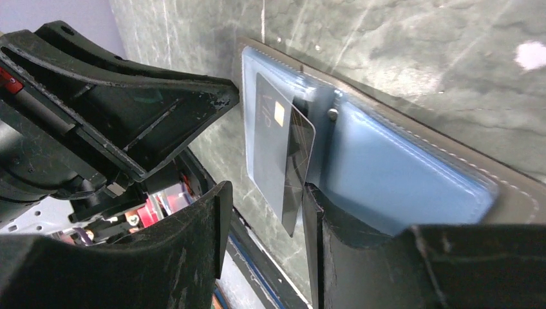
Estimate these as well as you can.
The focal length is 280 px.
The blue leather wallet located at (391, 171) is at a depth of 10.2 cm.
